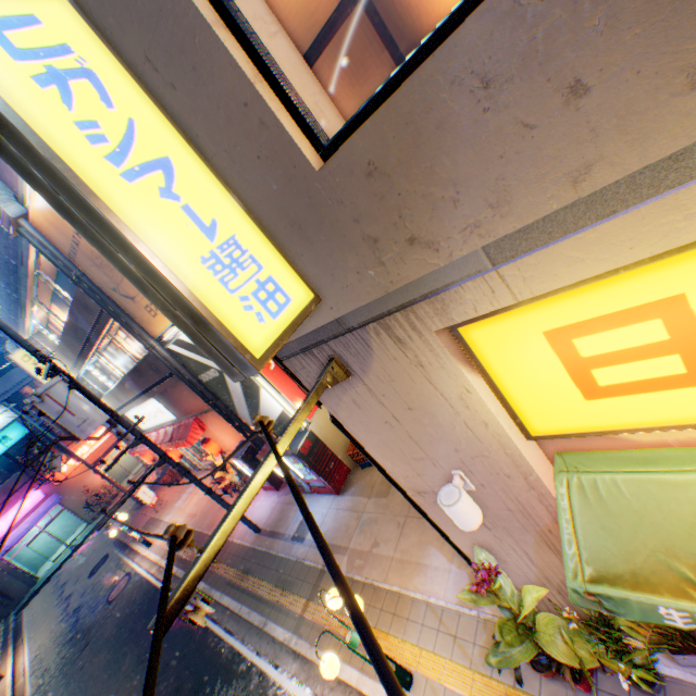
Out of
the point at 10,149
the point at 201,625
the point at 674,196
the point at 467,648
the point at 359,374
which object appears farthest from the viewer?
the point at 201,625

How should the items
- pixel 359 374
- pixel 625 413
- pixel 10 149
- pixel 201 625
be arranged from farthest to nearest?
1. pixel 201 625
2. pixel 359 374
3. pixel 625 413
4. pixel 10 149

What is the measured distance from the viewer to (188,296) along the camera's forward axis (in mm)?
2160

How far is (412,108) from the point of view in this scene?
1.75m

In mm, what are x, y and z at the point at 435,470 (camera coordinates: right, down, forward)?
(983, 1374, 3908)

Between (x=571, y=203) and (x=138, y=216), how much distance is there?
94.0 inches

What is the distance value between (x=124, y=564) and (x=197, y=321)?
72.8 feet

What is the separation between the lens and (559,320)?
2.27 meters

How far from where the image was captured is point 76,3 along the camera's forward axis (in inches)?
84.9

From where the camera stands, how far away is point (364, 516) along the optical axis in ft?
30.8

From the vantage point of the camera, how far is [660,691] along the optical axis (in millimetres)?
4125

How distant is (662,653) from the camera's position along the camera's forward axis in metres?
4.33

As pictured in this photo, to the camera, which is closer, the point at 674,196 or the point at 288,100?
the point at 674,196

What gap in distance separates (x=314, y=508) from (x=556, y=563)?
8160mm

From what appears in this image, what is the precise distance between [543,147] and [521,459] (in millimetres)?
2555

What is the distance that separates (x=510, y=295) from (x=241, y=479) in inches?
545

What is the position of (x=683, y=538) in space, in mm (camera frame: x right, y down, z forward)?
(2416, 1374, 2506)

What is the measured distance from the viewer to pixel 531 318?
2.35 metres

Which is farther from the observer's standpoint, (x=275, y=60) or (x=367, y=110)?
(x=275, y=60)

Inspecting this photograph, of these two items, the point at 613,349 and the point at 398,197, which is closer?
the point at 398,197

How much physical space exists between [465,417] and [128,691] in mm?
14410

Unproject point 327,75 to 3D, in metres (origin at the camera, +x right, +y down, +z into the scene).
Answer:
(-0.14, -1.86, 2.37)

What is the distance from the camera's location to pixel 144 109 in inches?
90.0
